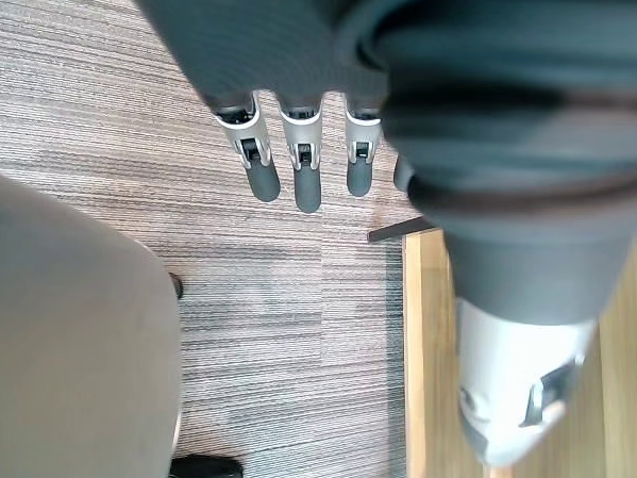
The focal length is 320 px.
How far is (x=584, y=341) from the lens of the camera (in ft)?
0.193

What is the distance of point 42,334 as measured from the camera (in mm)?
120

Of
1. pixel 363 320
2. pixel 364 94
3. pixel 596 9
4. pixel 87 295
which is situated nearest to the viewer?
pixel 596 9

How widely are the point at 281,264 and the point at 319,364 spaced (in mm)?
197

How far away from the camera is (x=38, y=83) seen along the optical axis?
1.587ft

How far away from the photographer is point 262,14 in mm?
65

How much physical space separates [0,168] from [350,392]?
64.9 cm

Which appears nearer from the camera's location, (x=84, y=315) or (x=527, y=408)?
(x=527, y=408)

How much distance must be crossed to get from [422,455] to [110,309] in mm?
558

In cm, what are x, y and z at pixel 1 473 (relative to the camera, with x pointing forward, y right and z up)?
(9.7, -9.8, -7.2)

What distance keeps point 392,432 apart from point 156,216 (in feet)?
1.933

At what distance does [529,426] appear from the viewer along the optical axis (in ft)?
0.221

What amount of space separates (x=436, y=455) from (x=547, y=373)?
0.579m

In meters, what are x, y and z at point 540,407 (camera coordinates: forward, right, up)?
(0.065, 0.047, -0.035)

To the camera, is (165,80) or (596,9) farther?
(165,80)

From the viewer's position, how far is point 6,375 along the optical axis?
10.6 cm

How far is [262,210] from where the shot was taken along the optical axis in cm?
57.5

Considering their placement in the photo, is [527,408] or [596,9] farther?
[527,408]

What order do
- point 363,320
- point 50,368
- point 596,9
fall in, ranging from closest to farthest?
point 596,9
point 50,368
point 363,320

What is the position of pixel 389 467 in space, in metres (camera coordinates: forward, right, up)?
(0.612, 0.140, -0.447)

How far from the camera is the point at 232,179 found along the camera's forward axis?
1.846 ft

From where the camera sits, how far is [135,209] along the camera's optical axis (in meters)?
0.511

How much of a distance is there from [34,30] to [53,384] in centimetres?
60.6
